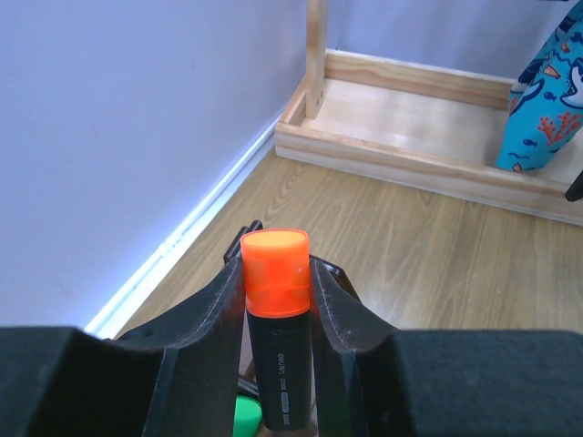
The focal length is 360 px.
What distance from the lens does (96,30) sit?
27.6cm

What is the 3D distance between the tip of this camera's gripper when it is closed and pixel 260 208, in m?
0.337

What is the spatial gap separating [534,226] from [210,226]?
0.422 meters

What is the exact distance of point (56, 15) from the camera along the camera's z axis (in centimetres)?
24.7

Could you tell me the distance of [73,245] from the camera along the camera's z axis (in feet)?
1.098

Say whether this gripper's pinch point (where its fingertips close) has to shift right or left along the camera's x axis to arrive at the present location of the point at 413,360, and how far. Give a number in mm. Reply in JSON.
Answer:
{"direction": "right", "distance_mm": 17}

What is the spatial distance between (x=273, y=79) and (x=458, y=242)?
0.355 m

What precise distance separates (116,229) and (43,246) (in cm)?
7.6

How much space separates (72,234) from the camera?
32.9 cm

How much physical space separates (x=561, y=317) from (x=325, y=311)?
0.422m

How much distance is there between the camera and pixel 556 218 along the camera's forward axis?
465 millimetres

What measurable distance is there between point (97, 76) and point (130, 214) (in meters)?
0.147

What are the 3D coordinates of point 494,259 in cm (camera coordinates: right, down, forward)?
(24.5, 4.5, 43.2)

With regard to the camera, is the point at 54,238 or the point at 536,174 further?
the point at 536,174

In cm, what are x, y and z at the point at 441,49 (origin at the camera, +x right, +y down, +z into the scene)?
(28.2, -33.1, 67.5)

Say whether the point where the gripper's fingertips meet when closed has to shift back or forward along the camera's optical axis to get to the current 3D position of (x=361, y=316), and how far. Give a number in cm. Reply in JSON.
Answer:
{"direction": "back", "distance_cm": 6.3}

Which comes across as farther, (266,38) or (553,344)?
(266,38)

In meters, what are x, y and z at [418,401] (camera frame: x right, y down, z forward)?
(0.011, 0.015, 0.030)

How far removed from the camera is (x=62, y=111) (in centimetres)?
27.7

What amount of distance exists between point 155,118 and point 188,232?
0.156 metres

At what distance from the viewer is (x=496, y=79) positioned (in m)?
0.574

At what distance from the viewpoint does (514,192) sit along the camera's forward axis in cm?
45.4

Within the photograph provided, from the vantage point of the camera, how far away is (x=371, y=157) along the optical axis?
1.592 feet

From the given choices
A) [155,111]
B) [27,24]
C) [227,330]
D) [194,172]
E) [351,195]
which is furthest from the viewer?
[351,195]

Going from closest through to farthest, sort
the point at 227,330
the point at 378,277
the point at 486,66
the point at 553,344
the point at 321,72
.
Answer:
1. the point at 553,344
2. the point at 227,330
3. the point at 378,277
4. the point at 321,72
5. the point at 486,66

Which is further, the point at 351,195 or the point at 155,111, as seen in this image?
the point at 351,195

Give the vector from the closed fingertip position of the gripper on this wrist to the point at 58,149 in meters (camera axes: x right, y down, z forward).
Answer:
(-0.184, -0.078, 0.137)
